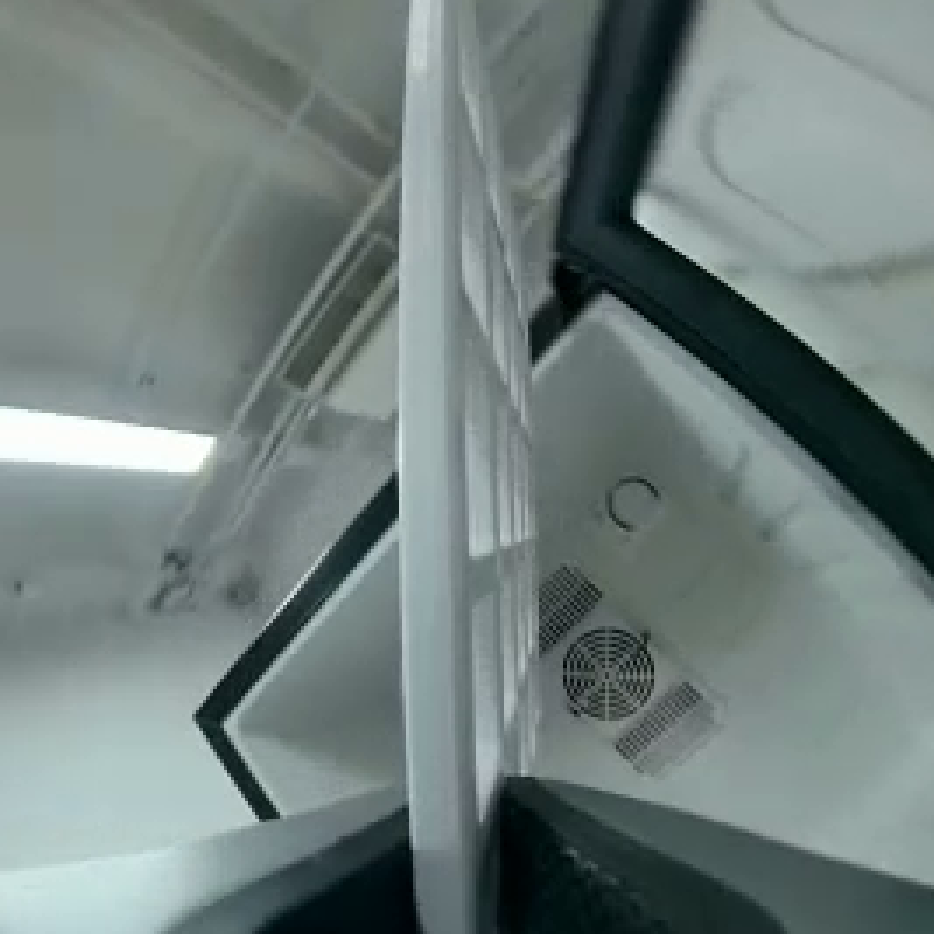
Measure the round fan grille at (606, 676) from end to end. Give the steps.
Physical span ~ 8.1 cm
Edge pixels: (606, 627), (606, 718)
Span in pixels = 718 - 627 = 91 px
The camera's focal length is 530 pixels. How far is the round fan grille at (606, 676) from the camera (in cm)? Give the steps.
Depth = focal length * physical span / span in pixels = 530 * 8.1 / 91 = 47.2 cm
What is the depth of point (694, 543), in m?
0.436
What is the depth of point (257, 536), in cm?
344.7
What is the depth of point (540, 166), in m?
2.238
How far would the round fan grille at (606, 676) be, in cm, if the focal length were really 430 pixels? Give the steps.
Depth = focal length * physical span / span in pixels = 430 * 8.1 / 91 = 38.3 cm
